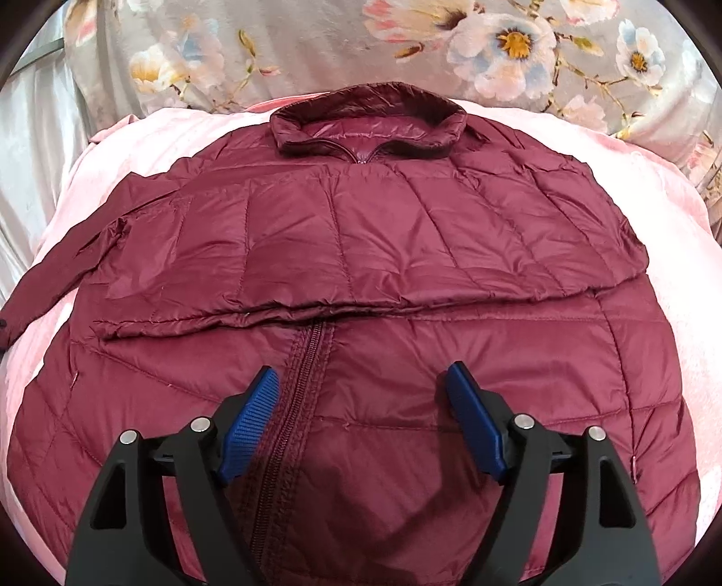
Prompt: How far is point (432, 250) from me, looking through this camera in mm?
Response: 162

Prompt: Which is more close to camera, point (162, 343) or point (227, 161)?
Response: point (162, 343)

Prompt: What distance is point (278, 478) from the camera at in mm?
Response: 86

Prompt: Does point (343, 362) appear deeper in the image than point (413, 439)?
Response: Yep

